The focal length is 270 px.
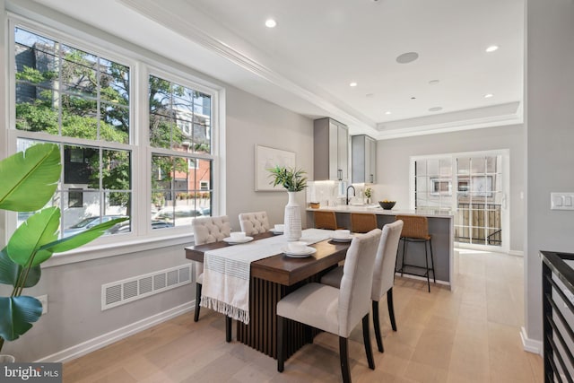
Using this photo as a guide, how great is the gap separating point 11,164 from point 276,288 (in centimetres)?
176

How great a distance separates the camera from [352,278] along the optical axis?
1.73m

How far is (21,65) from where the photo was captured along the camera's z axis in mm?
2084

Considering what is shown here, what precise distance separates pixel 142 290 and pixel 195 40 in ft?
7.98

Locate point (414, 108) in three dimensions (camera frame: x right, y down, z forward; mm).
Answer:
(2596, -1694, 5496)

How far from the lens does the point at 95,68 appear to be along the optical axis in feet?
8.17

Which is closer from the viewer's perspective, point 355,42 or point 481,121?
point 355,42

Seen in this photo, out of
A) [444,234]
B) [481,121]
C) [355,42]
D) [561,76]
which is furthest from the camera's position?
[481,121]

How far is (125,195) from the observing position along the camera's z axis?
8.71ft

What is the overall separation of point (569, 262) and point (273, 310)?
2244 millimetres

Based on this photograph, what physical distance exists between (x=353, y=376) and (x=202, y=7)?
10.9 feet

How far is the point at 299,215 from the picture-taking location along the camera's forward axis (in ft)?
8.75

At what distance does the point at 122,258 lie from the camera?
2.50m

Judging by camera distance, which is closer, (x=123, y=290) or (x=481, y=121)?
(x=123, y=290)

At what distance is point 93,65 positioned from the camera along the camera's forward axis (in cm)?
248

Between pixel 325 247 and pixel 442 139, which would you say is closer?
pixel 325 247

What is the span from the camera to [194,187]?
3.32 m

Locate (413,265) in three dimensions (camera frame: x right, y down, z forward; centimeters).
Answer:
(189, 112, 407)

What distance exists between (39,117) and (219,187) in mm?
1840

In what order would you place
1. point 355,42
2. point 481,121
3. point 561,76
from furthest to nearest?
point 481,121
point 355,42
point 561,76

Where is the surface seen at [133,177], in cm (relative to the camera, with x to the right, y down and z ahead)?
(-153, -14, 269)

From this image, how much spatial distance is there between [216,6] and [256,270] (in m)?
2.38

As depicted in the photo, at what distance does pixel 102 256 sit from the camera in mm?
2350
